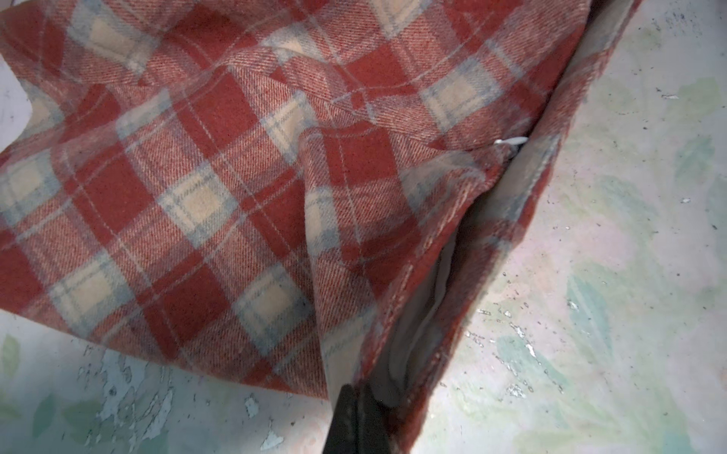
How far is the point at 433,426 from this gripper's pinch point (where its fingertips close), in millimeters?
105

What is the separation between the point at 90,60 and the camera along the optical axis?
19.6 centimetres

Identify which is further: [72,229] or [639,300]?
[72,229]

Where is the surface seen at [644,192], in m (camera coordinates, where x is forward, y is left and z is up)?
(0.185, -0.210, 0.036)

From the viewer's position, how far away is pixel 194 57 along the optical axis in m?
0.198

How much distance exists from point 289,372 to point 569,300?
196 millimetres

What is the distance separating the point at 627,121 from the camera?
7.67 inches

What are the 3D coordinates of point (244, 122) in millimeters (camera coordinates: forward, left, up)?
(195, 85, 87)

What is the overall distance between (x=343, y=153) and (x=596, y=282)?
19.3cm

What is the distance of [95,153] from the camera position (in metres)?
0.203

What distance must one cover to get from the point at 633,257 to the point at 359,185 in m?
0.195

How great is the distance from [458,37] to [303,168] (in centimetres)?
14.1

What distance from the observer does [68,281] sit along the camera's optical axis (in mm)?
189

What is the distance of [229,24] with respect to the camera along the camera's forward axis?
0.607 ft

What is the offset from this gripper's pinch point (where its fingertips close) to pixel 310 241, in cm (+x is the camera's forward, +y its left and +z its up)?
(6.7, 2.8, 5.2)

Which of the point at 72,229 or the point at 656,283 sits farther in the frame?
the point at 72,229

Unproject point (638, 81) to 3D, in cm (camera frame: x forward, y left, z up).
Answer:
(20.0, -22.2, 11.9)

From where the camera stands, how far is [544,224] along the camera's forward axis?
0.606 feet

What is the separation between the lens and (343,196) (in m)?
0.170

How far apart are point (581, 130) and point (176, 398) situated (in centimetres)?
35.0

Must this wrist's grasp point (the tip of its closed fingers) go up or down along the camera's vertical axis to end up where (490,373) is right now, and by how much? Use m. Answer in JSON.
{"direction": "down", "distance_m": 0.029}

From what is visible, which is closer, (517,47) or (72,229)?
(517,47)

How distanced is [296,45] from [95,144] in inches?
6.95

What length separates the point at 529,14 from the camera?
0.544 ft

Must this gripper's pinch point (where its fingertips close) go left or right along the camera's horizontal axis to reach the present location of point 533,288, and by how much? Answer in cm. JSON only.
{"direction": "right", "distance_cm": 12.5}
